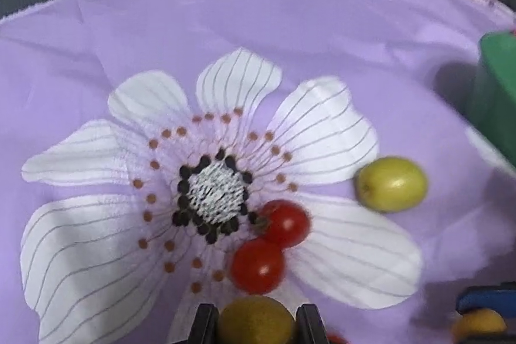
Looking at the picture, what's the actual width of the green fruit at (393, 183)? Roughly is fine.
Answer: 3 cm
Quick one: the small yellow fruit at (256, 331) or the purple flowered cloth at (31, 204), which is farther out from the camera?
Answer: the purple flowered cloth
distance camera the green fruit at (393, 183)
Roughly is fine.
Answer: 20 cm
